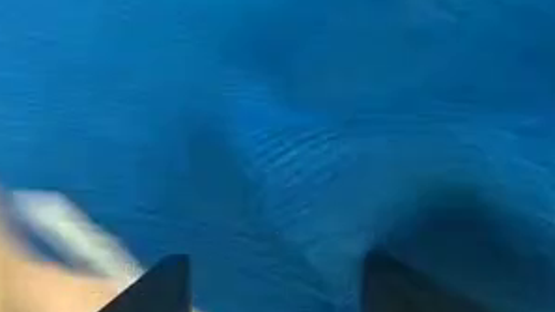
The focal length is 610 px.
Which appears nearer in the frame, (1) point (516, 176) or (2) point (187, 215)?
(1) point (516, 176)

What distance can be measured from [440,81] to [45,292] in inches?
4.14

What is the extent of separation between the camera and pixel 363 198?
0.114 m

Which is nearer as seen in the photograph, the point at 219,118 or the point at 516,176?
the point at 516,176

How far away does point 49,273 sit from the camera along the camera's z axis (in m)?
0.146

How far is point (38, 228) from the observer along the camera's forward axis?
0.139 meters

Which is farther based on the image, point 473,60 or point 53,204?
point 53,204

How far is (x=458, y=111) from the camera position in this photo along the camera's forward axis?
0.107 meters

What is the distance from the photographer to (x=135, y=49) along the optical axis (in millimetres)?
131

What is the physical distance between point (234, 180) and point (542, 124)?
5.7 centimetres

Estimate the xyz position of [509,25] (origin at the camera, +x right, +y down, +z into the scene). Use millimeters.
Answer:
(38, -21, 103)

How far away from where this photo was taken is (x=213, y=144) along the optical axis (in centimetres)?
12.6

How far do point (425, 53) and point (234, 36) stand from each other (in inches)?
1.51

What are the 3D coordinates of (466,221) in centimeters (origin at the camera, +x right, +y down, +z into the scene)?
(3.3, 1.2, 10.9)

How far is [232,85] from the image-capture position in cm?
12.6

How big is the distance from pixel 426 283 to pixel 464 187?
0.86 inches

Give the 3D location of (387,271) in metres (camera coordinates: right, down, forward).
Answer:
(0.018, 0.019, 0.100)

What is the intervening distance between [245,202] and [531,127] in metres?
0.055

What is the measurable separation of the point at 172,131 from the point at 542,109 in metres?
0.071

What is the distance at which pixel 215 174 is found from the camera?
127mm

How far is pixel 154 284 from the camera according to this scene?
8.7cm
